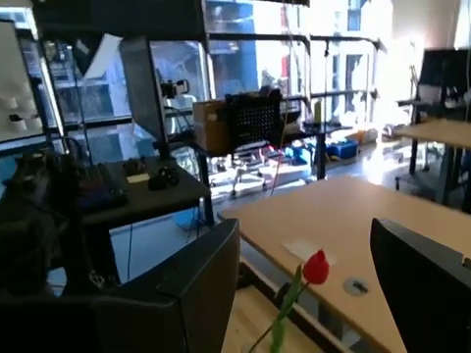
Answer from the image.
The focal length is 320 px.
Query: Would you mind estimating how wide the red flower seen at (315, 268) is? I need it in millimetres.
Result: 36 millimetres
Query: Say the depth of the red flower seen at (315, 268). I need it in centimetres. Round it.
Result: 45 centimetres
